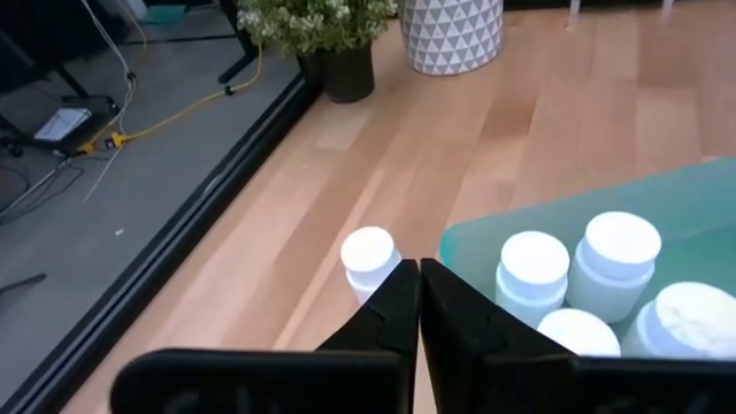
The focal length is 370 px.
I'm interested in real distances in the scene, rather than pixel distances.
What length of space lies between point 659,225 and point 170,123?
270.9 centimetres

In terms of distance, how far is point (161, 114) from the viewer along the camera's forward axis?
2546 mm

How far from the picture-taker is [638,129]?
13.58 inches

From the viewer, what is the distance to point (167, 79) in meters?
2.93

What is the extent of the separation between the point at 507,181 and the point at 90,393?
387 millimetres

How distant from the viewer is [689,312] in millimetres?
168

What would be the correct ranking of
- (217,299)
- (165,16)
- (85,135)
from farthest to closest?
(165,16)
(85,135)
(217,299)

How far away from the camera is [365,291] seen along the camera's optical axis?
24.5 cm

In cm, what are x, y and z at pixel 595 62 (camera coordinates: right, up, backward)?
(26.0, 17.3, -42.9)

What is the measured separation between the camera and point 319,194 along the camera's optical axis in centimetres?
38.5

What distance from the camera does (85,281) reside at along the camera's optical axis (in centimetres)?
161.6

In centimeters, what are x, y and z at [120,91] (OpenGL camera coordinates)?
(-204.4, 97.3, -300.0)

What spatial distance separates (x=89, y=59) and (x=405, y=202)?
14.136 ft

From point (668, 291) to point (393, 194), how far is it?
227 millimetres

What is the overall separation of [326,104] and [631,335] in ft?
1.39

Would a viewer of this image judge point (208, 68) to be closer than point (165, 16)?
Yes

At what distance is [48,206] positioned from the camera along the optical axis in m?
2.09

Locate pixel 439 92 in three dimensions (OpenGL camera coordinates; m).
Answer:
(0.085, 0.146, -0.459)

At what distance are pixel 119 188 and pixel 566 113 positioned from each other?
2320mm

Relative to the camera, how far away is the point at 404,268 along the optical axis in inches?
3.85

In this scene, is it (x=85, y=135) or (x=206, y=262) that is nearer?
(x=206, y=262)

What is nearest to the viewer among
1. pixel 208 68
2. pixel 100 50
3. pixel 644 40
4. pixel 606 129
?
pixel 606 129

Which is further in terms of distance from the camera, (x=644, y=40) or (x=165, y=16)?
(x=165, y=16)
